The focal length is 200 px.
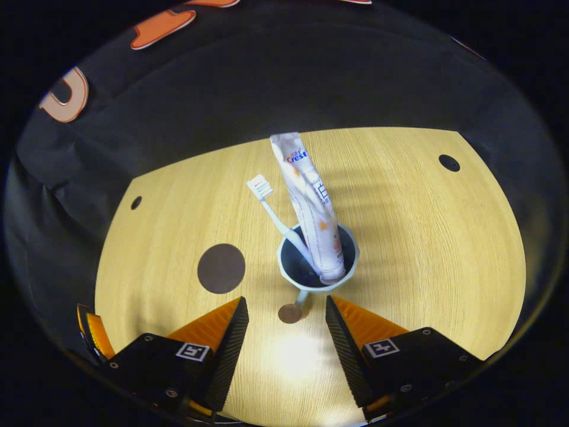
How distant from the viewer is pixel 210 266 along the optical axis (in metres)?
0.275

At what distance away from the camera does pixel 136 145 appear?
14.55 inches

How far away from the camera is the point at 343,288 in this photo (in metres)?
0.222

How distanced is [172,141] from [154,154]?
0.070 meters

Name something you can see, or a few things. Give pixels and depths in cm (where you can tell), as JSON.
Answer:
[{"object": "coaster", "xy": [221, 268], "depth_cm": 27.0}, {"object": "toothbrush", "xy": [274, 216]}, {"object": "cup", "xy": [318, 283]}]

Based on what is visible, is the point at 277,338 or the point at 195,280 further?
the point at 195,280

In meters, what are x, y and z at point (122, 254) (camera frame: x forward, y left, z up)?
(0.343, 0.416, -0.116)

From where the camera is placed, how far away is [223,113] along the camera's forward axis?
0.365 m

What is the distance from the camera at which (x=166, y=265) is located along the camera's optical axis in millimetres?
295

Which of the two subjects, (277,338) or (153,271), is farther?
(153,271)

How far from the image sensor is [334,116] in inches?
14.90

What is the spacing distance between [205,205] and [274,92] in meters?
0.297

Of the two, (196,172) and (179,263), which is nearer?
(179,263)

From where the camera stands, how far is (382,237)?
0.806ft

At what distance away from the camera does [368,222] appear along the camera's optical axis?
263 millimetres

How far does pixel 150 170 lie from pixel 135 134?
153 mm

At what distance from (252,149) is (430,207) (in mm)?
394

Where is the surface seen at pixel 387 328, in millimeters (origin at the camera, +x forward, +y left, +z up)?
(79, -61, -75)
